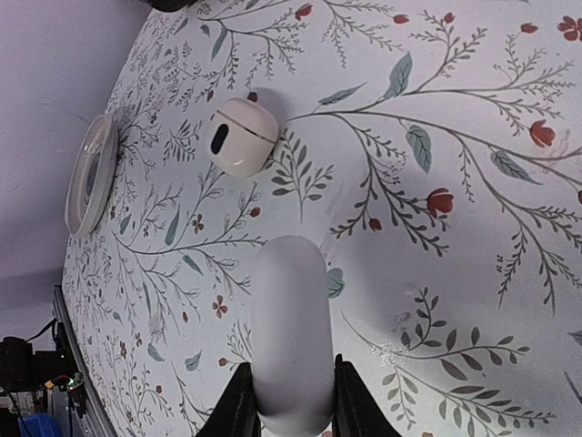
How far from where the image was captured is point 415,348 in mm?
112

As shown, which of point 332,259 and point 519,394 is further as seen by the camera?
point 332,259

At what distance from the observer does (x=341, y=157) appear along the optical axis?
150 millimetres

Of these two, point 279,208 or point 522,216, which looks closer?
point 522,216

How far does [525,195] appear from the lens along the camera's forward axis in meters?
0.095

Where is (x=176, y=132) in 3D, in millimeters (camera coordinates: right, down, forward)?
(-105, -77, 263)

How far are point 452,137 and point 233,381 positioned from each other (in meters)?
0.123

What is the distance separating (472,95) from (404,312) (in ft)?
0.322

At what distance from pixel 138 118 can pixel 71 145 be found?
11.83 inches

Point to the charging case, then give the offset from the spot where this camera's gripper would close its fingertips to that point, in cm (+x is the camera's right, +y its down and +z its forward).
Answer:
(245,141), offset (-2.7, -9.3, 7.2)

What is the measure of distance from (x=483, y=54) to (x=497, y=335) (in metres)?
0.121

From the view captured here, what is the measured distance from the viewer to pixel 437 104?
0.123 m

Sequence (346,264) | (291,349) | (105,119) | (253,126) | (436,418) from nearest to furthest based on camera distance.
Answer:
(291,349) → (436,418) → (346,264) → (253,126) → (105,119)

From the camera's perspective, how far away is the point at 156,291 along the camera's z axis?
239mm

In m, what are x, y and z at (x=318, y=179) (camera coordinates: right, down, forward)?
(0.013, -0.019, 0.157)

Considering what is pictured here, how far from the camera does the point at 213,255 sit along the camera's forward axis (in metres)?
0.199

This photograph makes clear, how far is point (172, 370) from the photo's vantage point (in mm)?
212

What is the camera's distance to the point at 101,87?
19.83 inches
